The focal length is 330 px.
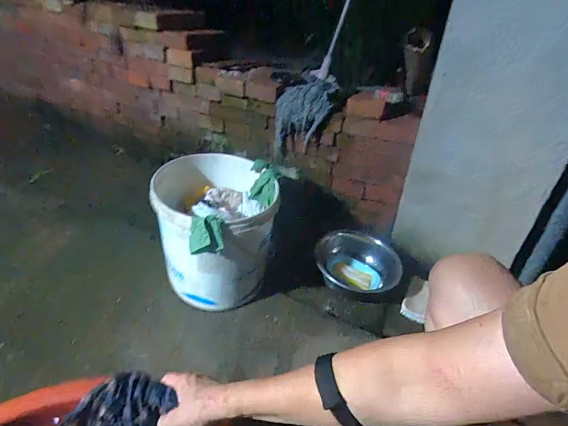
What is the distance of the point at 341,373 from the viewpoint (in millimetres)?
355

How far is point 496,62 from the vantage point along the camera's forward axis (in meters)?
0.641

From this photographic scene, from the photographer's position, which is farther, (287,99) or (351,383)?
(287,99)

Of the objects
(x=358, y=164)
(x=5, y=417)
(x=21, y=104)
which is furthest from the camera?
(x=21, y=104)

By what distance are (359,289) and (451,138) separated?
41.7cm

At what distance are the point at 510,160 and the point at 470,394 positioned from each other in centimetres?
61.8

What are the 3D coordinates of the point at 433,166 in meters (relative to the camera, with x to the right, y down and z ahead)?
(0.361, -0.111, 0.793)

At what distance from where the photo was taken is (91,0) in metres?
1.039

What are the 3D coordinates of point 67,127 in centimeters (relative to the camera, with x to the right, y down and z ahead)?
(-81.9, -32.5, 124.7)

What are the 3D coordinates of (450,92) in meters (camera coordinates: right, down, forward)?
(0.355, -0.257, 0.701)

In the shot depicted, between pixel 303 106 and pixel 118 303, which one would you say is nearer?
pixel 118 303

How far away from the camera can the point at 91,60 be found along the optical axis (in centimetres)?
108.7

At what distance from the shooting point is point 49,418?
0.446 m

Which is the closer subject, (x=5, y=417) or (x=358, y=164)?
(x=5, y=417)

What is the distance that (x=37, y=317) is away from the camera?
2.277 feet

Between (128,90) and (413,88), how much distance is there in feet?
2.922

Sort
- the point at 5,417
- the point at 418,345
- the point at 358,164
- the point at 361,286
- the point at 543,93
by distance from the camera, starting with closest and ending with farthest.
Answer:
the point at 418,345 < the point at 5,417 < the point at 543,93 < the point at 361,286 < the point at 358,164

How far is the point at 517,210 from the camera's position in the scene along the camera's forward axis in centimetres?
76.0

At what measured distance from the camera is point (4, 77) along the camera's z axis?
4.391ft

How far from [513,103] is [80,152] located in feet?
4.624

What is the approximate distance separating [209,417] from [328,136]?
0.705 metres

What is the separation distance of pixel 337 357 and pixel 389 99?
0.613 metres

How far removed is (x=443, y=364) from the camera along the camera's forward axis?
0.985ft
